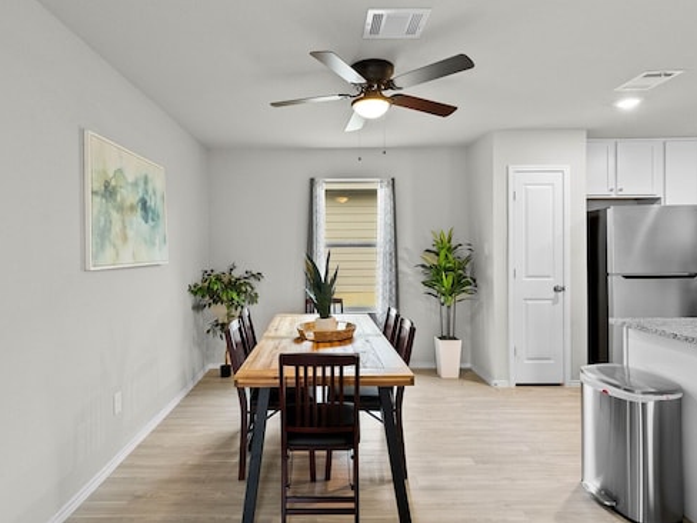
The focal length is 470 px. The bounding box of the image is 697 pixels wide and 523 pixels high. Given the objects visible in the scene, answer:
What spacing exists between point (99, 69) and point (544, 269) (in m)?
4.29

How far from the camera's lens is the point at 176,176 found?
4310mm

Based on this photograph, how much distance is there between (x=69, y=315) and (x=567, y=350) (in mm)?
4519

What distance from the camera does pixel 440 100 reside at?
12.7ft

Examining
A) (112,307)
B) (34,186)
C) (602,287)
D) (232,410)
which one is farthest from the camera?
(602,287)

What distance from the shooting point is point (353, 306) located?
18.9ft

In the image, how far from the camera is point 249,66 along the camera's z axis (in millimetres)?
3002

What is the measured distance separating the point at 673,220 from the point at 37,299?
520cm

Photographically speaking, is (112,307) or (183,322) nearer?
(112,307)

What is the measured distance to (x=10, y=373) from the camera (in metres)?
1.96

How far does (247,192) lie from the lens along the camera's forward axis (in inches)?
219

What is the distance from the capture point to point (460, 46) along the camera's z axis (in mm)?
2827

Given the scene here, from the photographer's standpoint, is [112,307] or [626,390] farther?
[112,307]

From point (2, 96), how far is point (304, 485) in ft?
8.27

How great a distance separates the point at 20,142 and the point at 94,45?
3.04 ft

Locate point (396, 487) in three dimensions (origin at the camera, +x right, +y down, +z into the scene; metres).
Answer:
(0.23, 1.10, 2.34)

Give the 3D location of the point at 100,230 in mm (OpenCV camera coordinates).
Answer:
(-1500, -186, 2760)

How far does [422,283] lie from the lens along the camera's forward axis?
216 inches

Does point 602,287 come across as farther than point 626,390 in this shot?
Yes

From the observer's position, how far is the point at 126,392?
3173 mm

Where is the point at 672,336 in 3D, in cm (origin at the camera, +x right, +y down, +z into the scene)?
(158, 37, 244)

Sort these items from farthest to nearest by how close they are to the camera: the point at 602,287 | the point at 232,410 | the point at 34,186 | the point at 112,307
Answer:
the point at 602,287, the point at 232,410, the point at 112,307, the point at 34,186

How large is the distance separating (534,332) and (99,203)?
13.6 ft
